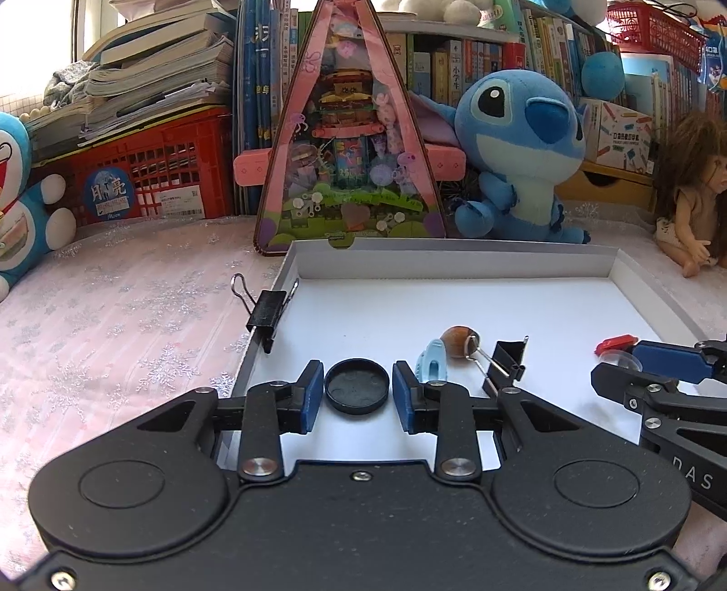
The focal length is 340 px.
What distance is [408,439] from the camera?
0.485ft

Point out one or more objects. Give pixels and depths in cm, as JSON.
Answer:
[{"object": "nut", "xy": [458, 340], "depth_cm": 18.4}, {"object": "white tray", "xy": [454, 264], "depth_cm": 26.4}, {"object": "black round lid", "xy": [356, 386], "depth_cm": 17.0}, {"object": "black binder clip", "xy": [504, 364], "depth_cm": 15.0}, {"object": "blue hair clip", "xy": [434, 362], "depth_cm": 17.3}]

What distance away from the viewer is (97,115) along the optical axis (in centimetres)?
28.6

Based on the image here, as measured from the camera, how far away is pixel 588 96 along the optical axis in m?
0.363

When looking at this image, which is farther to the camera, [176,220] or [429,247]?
[176,220]

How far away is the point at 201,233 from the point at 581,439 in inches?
14.79

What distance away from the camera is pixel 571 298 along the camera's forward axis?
242 mm

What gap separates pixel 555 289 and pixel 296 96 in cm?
26.8

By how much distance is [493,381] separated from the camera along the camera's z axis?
6.18 inches

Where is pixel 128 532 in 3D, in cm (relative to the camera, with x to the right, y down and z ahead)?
(-3.8, 4.0, 3.4)

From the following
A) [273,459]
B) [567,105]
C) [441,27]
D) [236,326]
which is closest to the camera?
[273,459]

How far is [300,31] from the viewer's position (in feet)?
0.996

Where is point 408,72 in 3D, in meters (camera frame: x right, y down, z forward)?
(0.058, -0.265, 0.359)

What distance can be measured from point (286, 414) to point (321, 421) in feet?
0.209

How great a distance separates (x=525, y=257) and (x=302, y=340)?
0.628ft

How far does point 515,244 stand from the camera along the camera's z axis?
0.261 m

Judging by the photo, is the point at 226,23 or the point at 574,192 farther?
the point at 574,192

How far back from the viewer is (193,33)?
25.8 centimetres
